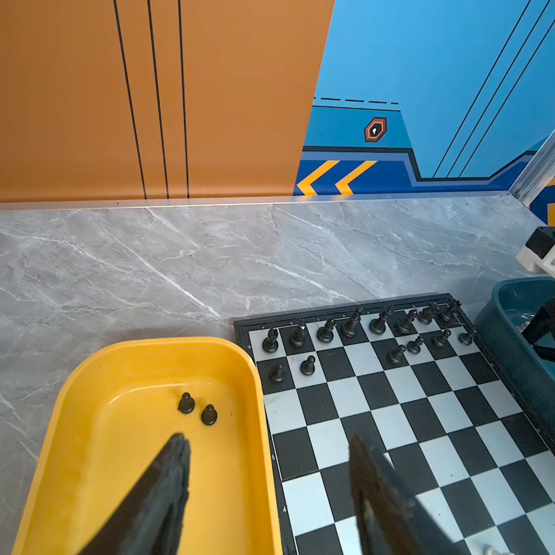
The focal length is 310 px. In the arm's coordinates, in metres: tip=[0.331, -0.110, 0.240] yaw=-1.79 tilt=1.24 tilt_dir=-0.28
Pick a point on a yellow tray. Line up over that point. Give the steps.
Yellow tray: at (115, 419)
Where the gripper would land: (223, 544)
Offset right in the image: about -0.110 m
Offset up in the image: about 0.088 m
Image right, in the arm's axes = (cos(yaw), sin(yaw)) = (cos(-1.79), sin(-1.79)) = (-0.217, -0.976)
Image up, in the arm's axes = (-sin(yaw), cos(yaw)) = (0.976, -0.217)
Move = offset right * image right + offset up * image up = -0.110 * (-0.217, -0.976) + 0.088 * (0.976, -0.217) = (0.110, 0.088) m
Target = tip + move = (0.331, -0.110) + (0.110, 0.088) = (0.441, -0.022) m
Distance to move = sqrt(0.110^2 + 0.088^2) = 0.141 m
Lined up already (within 0.02 m)? 0.141 >= 0.02, so no
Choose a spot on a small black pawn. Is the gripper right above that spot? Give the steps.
Small black pawn: at (306, 366)
Where the gripper would land: (223, 544)
Offset right in the image: about 0.076 m
Offset up in the image: about 0.137 m
Image right, in the arm's axes = (cos(yaw), sin(yaw)) = (cos(-1.79), sin(-1.79)) = (-0.217, -0.976)
Image up, in the arm's axes = (-sin(yaw), cos(yaw)) = (0.976, -0.217)
Move = offset right * image right + offset up * image up = 0.076 * (-0.217, -0.976) + 0.137 * (0.976, -0.217) = (0.117, -0.104) m
Target = tip + move = (0.331, -0.110) + (0.117, -0.104) = (0.448, -0.214) m
Distance to move = sqrt(0.117^2 + (-0.104)^2) = 0.157 m
Lined up (within 0.02 m)? 0.157 >= 0.02, so no
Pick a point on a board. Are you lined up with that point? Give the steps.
Board: at (433, 407)
Where the gripper would land: (223, 544)
Offset right in the image: about 0.215 m
Offset up in the image: about 0.105 m
Image right, in the arm's axes = (cos(yaw), sin(yaw)) = (cos(-1.79), sin(-1.79)) = (-0.217, -0.976)
Image up, in the arm's axes = (-sin(yaw), cos(yaw)) = (0.976, -0.217)
Move = offset right * image right + offset up * image up = 0.215 * (-0.217, -0.976) + 0.105 * (0.976, -0.217) = (0.056, -0.233) m
Target = tip + move = (0.331, -0.110) + (0.056, -0.233) = (0.387, -0.343) m
Distance to move = sqrt(0.056^2 + (-0.233)^2) = 0.240 m
Lined up (within 0.02 m)? 0.240 >= 0.02, so no
